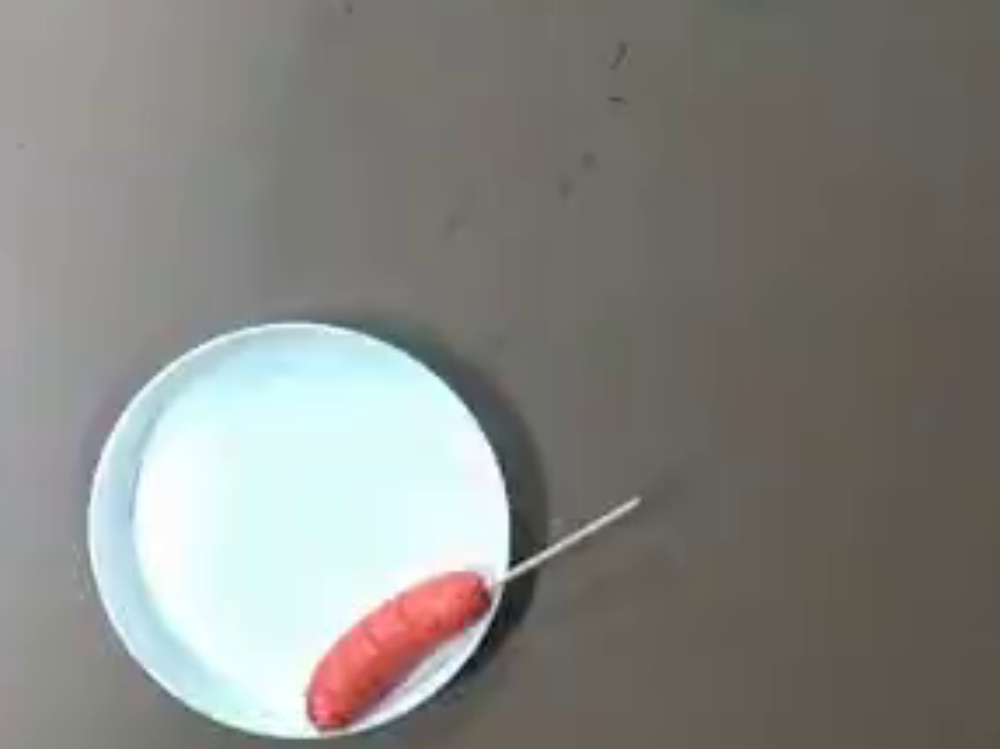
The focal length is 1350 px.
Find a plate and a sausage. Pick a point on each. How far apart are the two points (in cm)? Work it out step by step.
Plate: at (294, 468), depth ≈ 59.3 cm
Sausage: at (426, 614), depth ≈ 57.6 cm
Offset across the image ≈ 8.5 cm
Depth offset = 59.3 − 57.6 = 1.7 cm
Distance = √(offset across the image² + depth offset²) = √(8.5² + 1.7²) = 8.7 cm
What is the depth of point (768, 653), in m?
0.598
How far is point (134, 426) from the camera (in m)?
0.581
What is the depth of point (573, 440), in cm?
59.1
